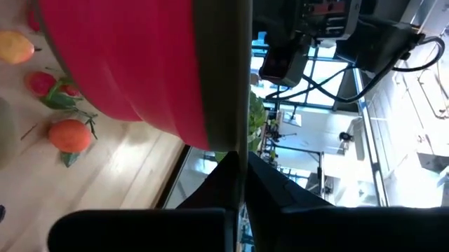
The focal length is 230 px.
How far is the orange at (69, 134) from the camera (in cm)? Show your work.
Physical size ≈ 4.0 cm
Edge pixels: (69, 119), (69, 152)
Size in the image = 152 − 119 = 33 px
Distance = focal length × physical size / size in the image = 230 × 4.0 / 33 = 27.9 cm
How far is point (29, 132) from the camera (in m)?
0.252
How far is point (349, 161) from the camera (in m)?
4.381
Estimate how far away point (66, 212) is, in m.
0.314
